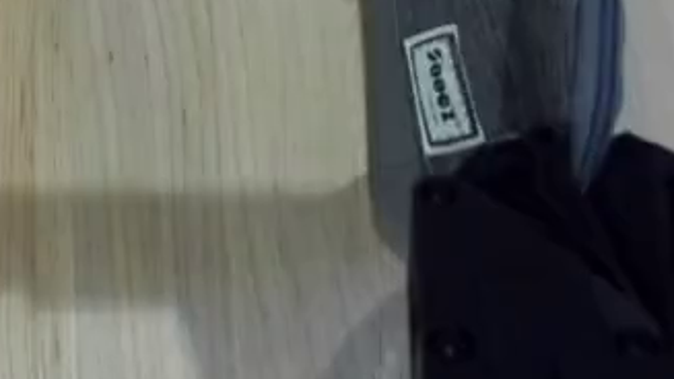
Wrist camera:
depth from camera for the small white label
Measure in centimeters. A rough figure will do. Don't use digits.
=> Twenty-three centimetres.
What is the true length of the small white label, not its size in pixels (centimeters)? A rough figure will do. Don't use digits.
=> Four centimetres.
